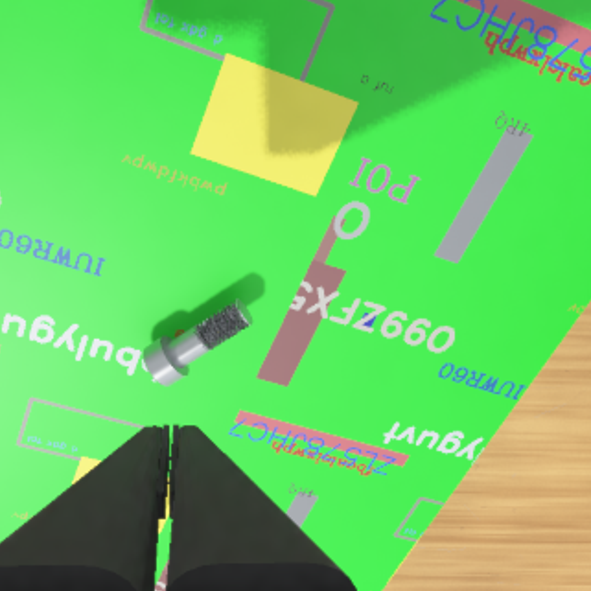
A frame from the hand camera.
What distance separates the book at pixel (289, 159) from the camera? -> The book at pixel (289, 159) is at a depth of 19.2 cm.
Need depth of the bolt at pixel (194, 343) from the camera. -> The estimated depth of the bolt at pixel (194, 343) from the camera is 20.5 cm.
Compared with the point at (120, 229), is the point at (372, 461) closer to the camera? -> nope
